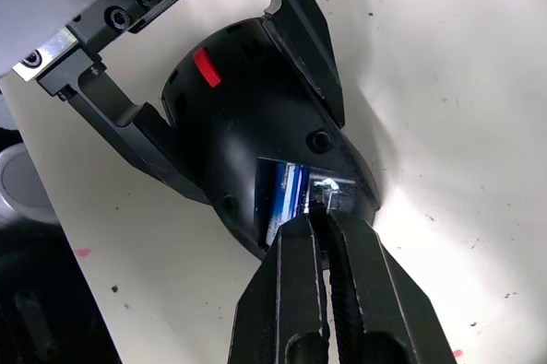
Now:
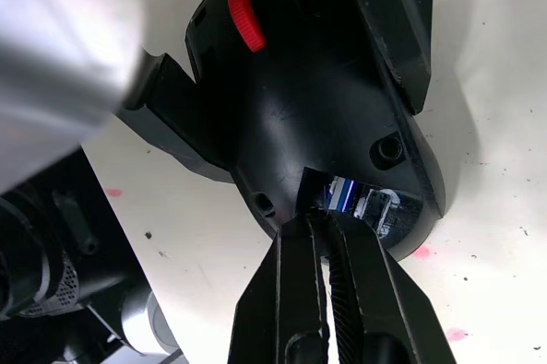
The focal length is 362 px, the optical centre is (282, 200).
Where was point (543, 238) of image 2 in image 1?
[446, 220]
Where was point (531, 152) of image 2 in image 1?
[416, 155]
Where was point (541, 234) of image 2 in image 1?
[443, 218]
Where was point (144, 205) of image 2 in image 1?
[112, 259]
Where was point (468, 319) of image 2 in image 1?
hidden
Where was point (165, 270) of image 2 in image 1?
[131, 323]
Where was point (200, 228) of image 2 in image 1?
[165, 272]
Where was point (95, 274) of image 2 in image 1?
out of view
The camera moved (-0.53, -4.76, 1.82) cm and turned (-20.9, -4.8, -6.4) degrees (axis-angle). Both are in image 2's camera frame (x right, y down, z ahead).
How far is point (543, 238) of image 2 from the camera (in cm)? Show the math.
Same point in image 1: (446, 220)
Lens distortion: small
With the camera's turn undone = (446, 220) rotated by (20.9, 4.8, 6.4) degrees = (496, 104)
Disparity in y = 104 - 238 = -134 px
Pixels from centre = 104 - 200 = -96 px
Depth = (focal length * move down - pixels from centre * move ahead) / disparity = (362 * (-4.76) - (-96) * 1.82) / (-134) = (-1723.12 - (-174.72)) / (-134) = -1548.4 / (-134) = 11.6 cm
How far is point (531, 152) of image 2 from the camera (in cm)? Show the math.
Same point in image 1: (416, 155)
Lens distortion: small
With the camera's turn undone = (416, 155) rotated by (20.9, 4.8, 6.4) degrees = (483, 24)
Disparity in y = 24 - 152 = -128 px
Pixels from centre = 24 - 200 = -176 px
Depth = (focal length * move down - pixels from centre * move ahead) / disparity = (362 * (-4.76) - (-176) * 1.82) / (-128) = (-1723.12 - (-320.32)) / (-128) = -1402.8 / (-128) = 11.0 cm
